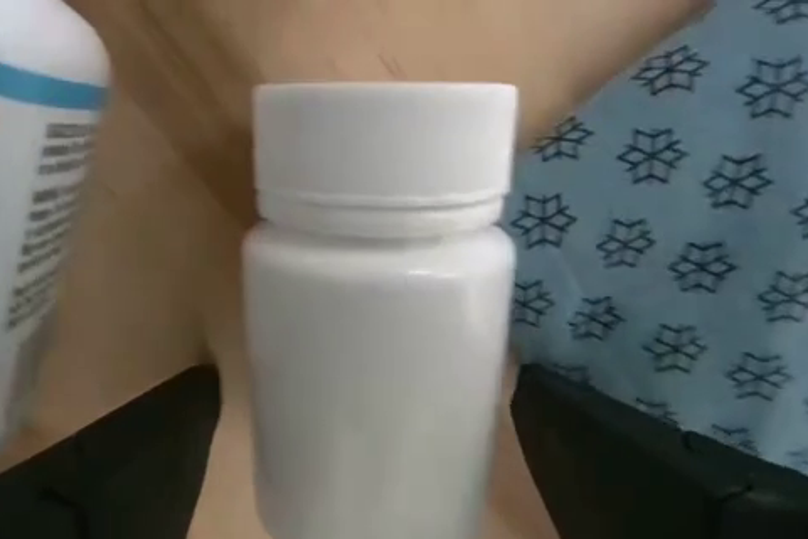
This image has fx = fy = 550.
### Distance and direction, both horizontal and vertical, from the gripper's aim to the white pill bottle located at [376, 320]?
Move the gripper 0.3 centimeters left and 2.4 centimeters up.

